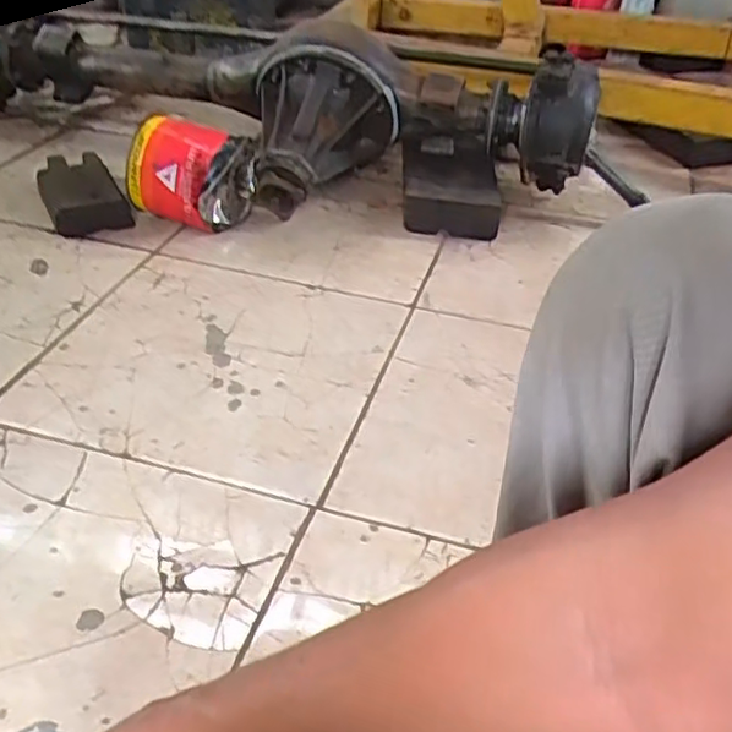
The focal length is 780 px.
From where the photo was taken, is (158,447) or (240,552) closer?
(240,552)

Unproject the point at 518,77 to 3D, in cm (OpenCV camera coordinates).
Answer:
(24.0, -45.4, 122.3)

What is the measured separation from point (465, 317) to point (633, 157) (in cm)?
64.6

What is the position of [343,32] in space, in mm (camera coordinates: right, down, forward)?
(-33, -481, 1118)

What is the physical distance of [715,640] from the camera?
0.668ft

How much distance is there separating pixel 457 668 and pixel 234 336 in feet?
2.502

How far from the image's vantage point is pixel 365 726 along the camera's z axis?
0.273 m

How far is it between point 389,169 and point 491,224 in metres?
0.251

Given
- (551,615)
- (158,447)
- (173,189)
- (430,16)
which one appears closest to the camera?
(551,615)

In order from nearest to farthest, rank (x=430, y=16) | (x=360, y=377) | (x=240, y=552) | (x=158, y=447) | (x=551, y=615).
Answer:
1. (x=551, y=615)
2. (x=240, y=552)
3. (x=158, y=447)
4. (x=360, y=377)
5. (x=430, y=16)

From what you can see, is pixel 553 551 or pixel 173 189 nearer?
pixel 553 551

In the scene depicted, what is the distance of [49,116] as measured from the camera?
1.434 metres

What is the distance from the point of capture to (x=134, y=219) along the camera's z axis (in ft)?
3.813

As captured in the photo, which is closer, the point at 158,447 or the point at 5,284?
the point at 158,447

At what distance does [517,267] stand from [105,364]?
59.8 centimetres

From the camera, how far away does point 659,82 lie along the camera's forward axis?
1356 mm

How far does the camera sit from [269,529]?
0.739 meters

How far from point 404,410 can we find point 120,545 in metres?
0.344

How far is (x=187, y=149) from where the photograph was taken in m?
1.083

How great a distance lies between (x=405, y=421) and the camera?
0.881 m

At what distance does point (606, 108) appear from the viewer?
137.2 cm

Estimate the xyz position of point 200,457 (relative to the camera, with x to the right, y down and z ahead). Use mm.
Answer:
(-174, 96, 813)
